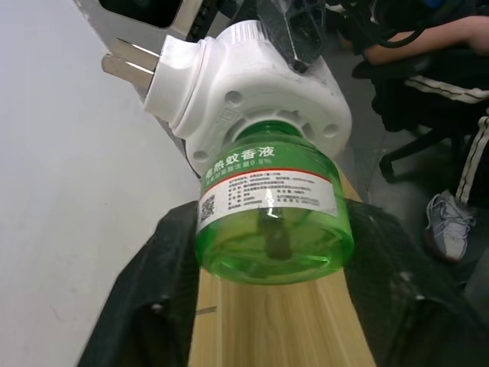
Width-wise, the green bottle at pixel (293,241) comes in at 0.04 meters.
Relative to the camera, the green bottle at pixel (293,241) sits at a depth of 0.07 meters.
